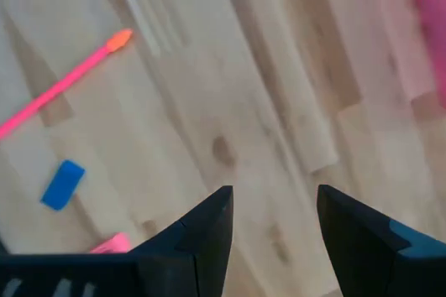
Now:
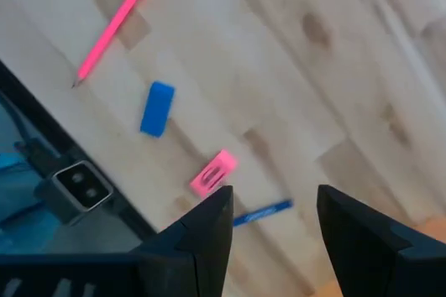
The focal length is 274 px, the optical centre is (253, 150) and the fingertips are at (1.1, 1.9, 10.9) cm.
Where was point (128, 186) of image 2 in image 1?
[18, 247]
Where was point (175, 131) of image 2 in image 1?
[77, 207]
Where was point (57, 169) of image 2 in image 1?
out of view
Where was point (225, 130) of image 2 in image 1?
[125, 216]
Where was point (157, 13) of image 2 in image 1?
[83, 102]
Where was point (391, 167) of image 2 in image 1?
[270, 278]
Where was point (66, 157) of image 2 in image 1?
out of view
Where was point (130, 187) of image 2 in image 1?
[21, 249]
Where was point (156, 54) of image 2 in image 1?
[73, 137]
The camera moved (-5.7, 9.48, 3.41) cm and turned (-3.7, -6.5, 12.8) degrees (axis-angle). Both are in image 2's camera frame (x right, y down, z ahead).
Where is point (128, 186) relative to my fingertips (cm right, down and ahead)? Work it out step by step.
Same point in image 1: (18, 247)
Lens distortion: small
With the camera's turn undone = (18, 247) rotated by (3.7, 6.5, -12.8) degrees = (94, 262)
Shift in y = 262 − 186 = 76 px
Pixels from centre = 262 − 150 = 112 px
Depth = (focal length × move down − pixels from centre × move ahead) ÷ shift = (274 × 9.48 − 112 × 3.41) ÷ 76 = (2597.52 − 381.92) ÷ 76 = 2215.6 ÷ 76 = 29.2 cm
Right of the camera = (x − centre x) × depth ÷ focal length = (128 − 253) × 29.2 ÷ 274 = -13.3 cm
Down from the camera = (y − centre y) × depth ÷ focal length = (186 − 150) × 29.2 ÷ 274 = 3.8 cm
From the fingertips = (right, down, depth) − fingertips = (-13.3, 3.8, 29.2) − (1.1, 1.9, 10.9) = (-14.4, 1.9, 18.3) cm
Between the fingers? no
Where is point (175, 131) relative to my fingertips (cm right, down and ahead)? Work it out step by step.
Same point in image 1: (77, 207)
Lens distortion: small
With the camera's turn undone = (77, 207) rotated by (3.7, 6.5, -12.8) degrees = (133, 217)
Shift in y = 217 − 131 = 86 px
Pixels from centre = 217 − 150 = 67 px
Depth = (focal length × move down − pixels from centre × move ahead) ÷ shift = (274 × 9.48 − 67 × 3.41) ÷ 86 = (2597.52 − 228.47) ÷ 86 = 2369.05 ÷ 86 = 27.5 cm
Right of the camera = (x − centre x) × depth ÷ focal length = (175 − 253) × 27.5 ÷ 274 = -7.8 cm
Down from the camera = (y − centre y) × depth ÷ focal length = (131 − 150) × 27.5 ÷ 274 = -1.9 cm
From the fingertips = (right, down, depth) − fingertips = (-7.8, -1.9, 27.5) − (1.1, 1.9, 10.9) = (-8.9, -3.8, 16.6) cm
Between the fingers? no
